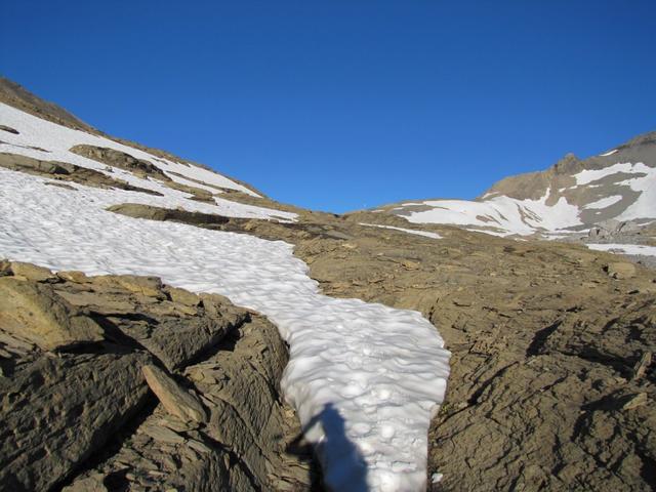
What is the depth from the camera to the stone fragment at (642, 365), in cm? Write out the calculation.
Edges: (650, 351), (634, 380)
Real size parallel to the image plane ≈ 37.9 cm
Apparent size = √((650 - 634)² + (380 - 351)²) = 33 px
Focal length ≈ 400 px
Depth = focal length · real size / apparent size = 400 · 37.9 / 33 = 459.4 cm
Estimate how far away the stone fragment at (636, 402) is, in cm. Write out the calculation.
Edges: (622, 407), (647, 396)
Real size parallel to the image plane ≈ 27.4 cm
Apparent size = √((647 - 622)² + (407 - 396)²) = 27 px
Depth = focal length · real size / apparent size = 400 · 27.4 / 27 = 405.9 cm
